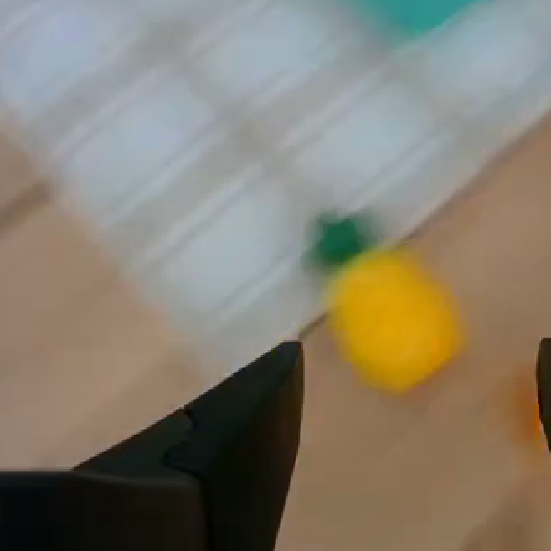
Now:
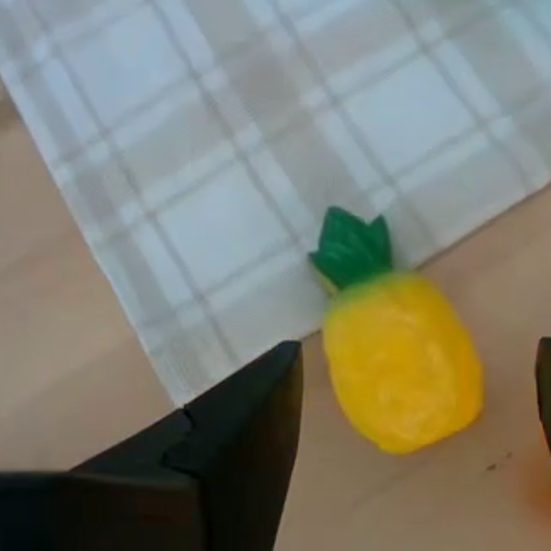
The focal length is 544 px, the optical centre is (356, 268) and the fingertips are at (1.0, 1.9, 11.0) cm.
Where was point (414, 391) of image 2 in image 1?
[406, 342]
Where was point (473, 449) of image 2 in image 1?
[457, 384]
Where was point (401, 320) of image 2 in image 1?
[388, 293]
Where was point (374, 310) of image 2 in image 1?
[367, 287]
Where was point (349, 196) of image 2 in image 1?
[330, 207]
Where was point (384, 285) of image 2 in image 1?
[372, 268]
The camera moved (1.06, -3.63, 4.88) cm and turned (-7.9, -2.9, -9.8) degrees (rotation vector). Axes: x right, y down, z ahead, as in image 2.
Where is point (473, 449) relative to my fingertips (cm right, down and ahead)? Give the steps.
In image 1: (457, 384)
Lens distortion: small
With the camera's turn undone = (457, 384) rotated by (7.9, 2.9, 9.8) degrees = (468, 326)
Shift in y = 326 - 449 = -123 px
Pixels from centre = 326 - 268 = 58 px
Depth = (focal length * move down - pixels from centre * move ahead) / shift = (544 * (-3.63) - 58 * 4.88) / (-123) = (-1974.72 - 283.04) / (-123) = -2257.76 / (-123) = 18.4 cm
Right of the camera = (x - centre x) * depth / focal length = (473 - 356) * 18.4 / 544 = 4.0 cm
Down from the camera = (y - centre y) * depth / focal length = (449 - 268) * 18.4 / 544 = 6.1 cm
From the fingertips = (right, down, depth) - fingertips = (4.0, 6.1, 18.4) - (1.0, 1.9, 11.0) = (3.0, 4.2, 7.4) cm
Is that point where the fingertips would close? no
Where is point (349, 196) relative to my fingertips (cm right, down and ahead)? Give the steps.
In image 1: (330, 207)
Lens distortion: small
With the camera's turn undone = (330, 207) rotated by (7.9, 2.9, 9.8) degrees = (375, 128)
Shift in y = 128 - 196 = -68 px
Pixels from centre = 128 - 268 = -140 px
Depth = (focal length * move down - pixels from centre * move ahead) / shift = (544 * (-3.63) - (-140) * 4.88) / (-68) = (-1974.72 - (-683.2)) / (-68) = -1291.52 / (-68) = 19.0 cm
Right of the camera = (x - centre x) * depth / focal length = (349 - 356) * 19.0 / 544 = -0.2 cm
Down from the camera = (y - centre y) * depth / focal length = (196 - 268) * 19.0 / 544 = -2.5 cm
From the fingertips = (right, down, depth) - fingertips = (-0.2, -2.5, 19.0) - (1.0, 1.9, 11.0) = (-1.2, -4.4, 8.0) cm
Is that point where the fingertips would close? no
